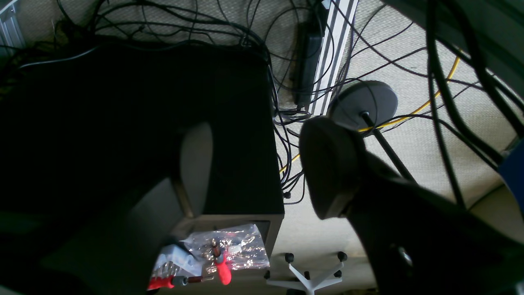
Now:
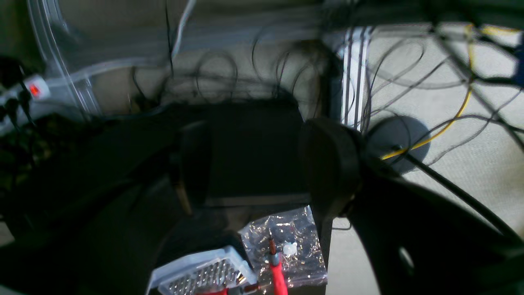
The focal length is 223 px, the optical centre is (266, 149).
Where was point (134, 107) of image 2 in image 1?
[60, 35]
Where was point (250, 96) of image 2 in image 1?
[213, 40]
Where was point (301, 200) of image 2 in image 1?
[246, 219]
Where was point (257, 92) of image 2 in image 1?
[222, 35]
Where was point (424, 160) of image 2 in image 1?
[384, 127]
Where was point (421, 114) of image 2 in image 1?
[399, 82]
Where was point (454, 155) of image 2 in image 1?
[414, 123]
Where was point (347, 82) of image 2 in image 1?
[328, 40]
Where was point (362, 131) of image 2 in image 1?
[333, 94]
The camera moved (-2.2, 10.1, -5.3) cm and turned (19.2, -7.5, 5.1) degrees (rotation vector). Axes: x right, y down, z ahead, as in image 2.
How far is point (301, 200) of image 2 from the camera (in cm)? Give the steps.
In image 1: (246, 219)
Lens distortion: small
Corrected for the turn = (246, 219) rotated by (-19.2, 7.5, -5.1) degrees = (286, 315)
Parallax in y = 315 - 200 = 115 px
Pixels from centre = 315 - 149 = 166 px
Depth = (focal length * move down - pixels from centre * move ahead) / parallax = (223 * 10.1 - 166 * (-5.3)) / 115 = (2252.3 - (-879.8)) / 115 = 3132.1 / 115 = 27.2 cm
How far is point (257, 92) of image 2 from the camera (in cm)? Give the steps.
In image 1: (222, 35)
Lens distortion: small
Corrected for the turn = (222, 35) rotated by (-19.2, 7.5, -5.1) degrees = (249, 122)
Parallax in y = 122 - 92 = 30 px
Pixels from centre = 122 - 149 = -27 px
Depth = (focal length * move down - pixels from centre * move ahead) / parallax = (223 * 10.1 - (-27) * (-5.3)) / 30 = (2252.3 - 143.1) / 30 = 2109.2 / 30 = 70.3 cm
